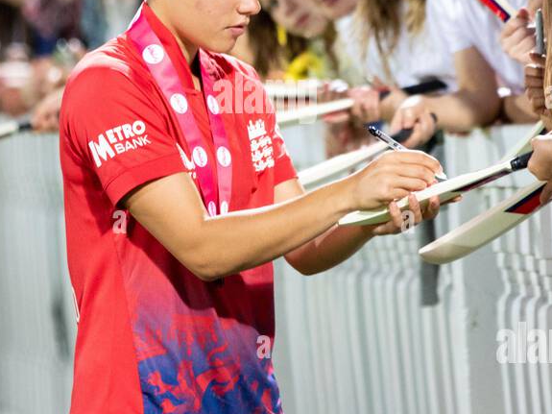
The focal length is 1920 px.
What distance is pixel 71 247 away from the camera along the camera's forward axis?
366 cm

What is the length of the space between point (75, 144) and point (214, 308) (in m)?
0.40

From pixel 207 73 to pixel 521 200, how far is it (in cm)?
68

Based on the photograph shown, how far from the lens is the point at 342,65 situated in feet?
18.2

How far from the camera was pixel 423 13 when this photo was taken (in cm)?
500

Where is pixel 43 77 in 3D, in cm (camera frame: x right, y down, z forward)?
(-84, -47, 695)

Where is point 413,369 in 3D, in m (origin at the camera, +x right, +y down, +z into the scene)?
(0.36, 0.42, 5.00)

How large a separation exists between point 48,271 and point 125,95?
4.09 m

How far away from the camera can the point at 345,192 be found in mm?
3355

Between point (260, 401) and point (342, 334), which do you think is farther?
point (342, 334)

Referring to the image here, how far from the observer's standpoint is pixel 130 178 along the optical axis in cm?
342

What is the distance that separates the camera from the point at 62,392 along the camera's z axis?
7.36 m

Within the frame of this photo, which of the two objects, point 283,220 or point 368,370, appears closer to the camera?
point 283,220

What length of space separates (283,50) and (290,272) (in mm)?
662

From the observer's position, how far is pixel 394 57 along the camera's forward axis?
17.0 feet

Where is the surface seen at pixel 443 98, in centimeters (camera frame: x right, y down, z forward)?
(40, -26, 461)

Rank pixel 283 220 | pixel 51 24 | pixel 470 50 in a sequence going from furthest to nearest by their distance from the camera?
1. pixel 51 24
2. pixel 470 50
3. pixel 283 220

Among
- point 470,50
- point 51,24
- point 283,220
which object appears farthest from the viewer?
point 51,24

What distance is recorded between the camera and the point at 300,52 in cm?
568

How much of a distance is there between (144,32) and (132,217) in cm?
35

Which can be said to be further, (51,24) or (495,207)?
(51,24)

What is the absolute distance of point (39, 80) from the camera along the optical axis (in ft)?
22.9

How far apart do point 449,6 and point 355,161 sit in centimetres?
59
